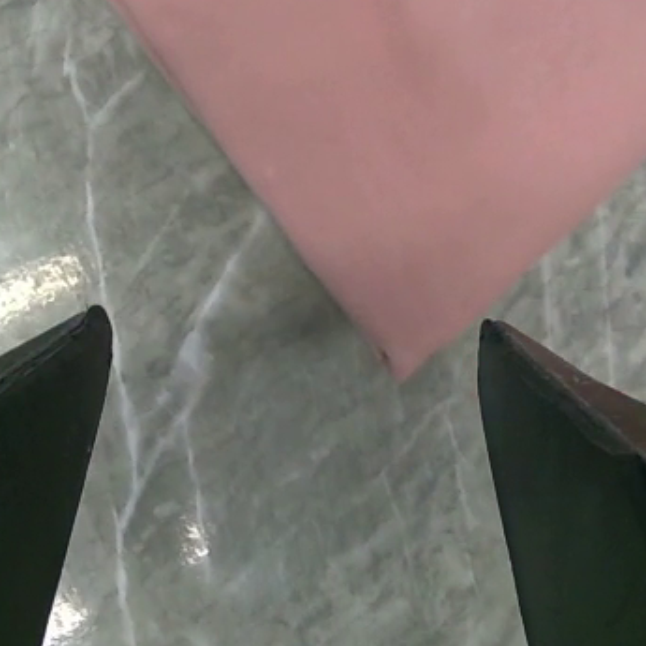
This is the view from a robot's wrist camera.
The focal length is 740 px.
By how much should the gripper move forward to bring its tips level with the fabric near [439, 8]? That'd be 184 millimeters.
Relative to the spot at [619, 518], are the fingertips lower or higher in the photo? The fingertips are higher in the photo.
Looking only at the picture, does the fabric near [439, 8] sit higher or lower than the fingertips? In the picture, the fabric near [439, 8] appears higher than the fingertips.
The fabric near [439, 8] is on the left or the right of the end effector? Right, judging by the image.
